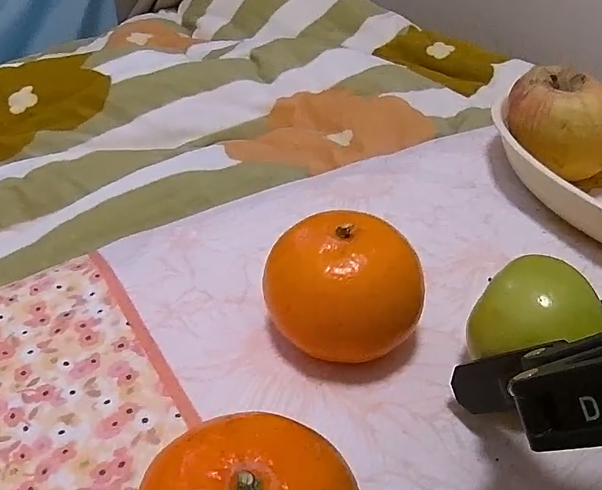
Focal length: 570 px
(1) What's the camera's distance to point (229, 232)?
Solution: 28.4 centimetres
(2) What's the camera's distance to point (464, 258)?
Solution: 27.0 centimetres
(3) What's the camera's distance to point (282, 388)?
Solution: 20.7 centimetres
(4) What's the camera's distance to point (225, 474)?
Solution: 11.7 centimetres
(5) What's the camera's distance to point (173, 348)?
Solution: 22.2 centimetres
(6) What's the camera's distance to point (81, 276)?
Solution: 25.7 centimetres
